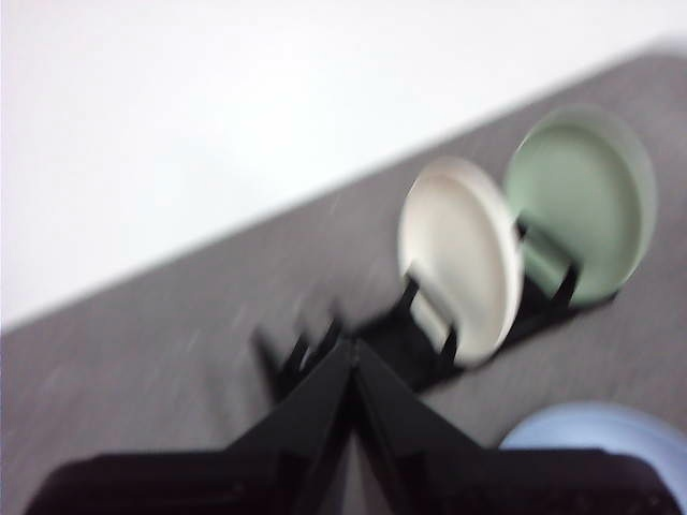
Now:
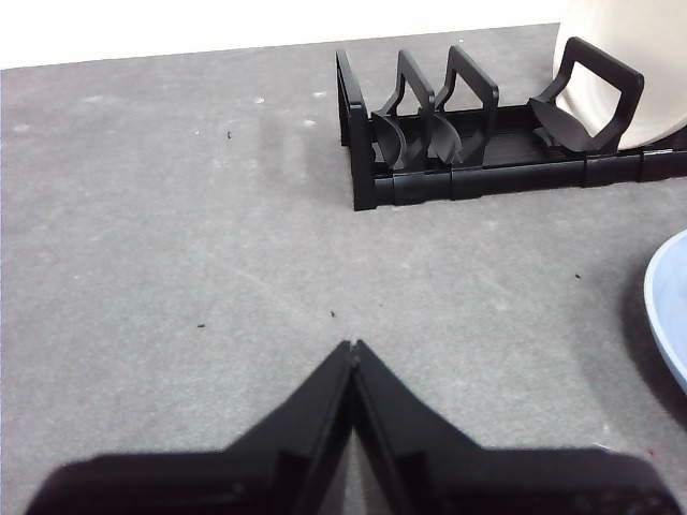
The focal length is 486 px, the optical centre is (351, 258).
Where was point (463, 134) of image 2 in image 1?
hidden
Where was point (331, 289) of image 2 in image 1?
out of view
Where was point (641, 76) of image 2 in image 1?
[455, 320]
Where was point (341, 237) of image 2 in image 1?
hidden
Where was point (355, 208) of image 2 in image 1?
hidden
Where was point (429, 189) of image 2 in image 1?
hidden
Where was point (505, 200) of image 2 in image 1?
hidden
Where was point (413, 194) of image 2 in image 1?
hidden
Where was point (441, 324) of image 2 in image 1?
out of view
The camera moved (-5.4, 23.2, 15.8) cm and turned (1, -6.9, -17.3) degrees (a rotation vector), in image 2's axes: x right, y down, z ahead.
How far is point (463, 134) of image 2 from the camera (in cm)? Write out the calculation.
Same point in image 1: hidden, so can't triangulate
Depth by eye ≈ 41.4 cm
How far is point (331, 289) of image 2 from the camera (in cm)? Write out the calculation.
Same point in image 1: out of view, so can't triangulate
Depth by eye ≈ 29.1 cm
